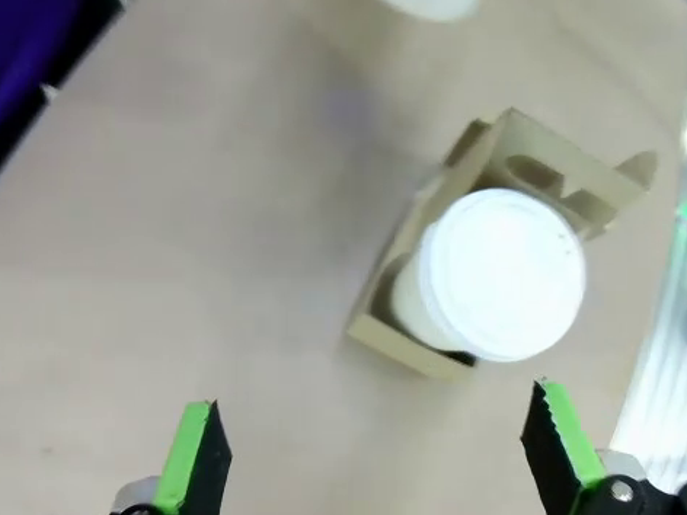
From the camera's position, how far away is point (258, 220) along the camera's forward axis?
1.435ft

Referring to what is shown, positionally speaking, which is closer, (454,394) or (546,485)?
(546,485)

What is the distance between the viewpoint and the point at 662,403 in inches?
22.75

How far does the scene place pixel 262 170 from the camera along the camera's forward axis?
451 mm

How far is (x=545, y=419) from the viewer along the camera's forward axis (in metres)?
0.119

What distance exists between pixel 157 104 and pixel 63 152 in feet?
0.327

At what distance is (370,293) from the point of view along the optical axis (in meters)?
0.389

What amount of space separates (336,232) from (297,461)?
0.190 metres

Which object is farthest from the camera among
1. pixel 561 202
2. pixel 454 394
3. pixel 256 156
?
pixel 256 156

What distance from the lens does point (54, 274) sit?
1.324 feet

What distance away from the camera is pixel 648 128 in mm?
524

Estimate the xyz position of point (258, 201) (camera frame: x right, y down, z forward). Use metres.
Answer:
(-0.072, -0.048, 0.442)

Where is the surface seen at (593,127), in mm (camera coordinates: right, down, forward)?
(267, -141, 511)

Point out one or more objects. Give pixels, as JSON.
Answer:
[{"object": "carrier", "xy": [543, 173]}]

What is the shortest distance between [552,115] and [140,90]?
16.23 inches

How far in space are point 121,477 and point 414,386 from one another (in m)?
0.246

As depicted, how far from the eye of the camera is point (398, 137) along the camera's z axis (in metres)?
0.476

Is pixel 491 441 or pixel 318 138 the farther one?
pixel 318 138
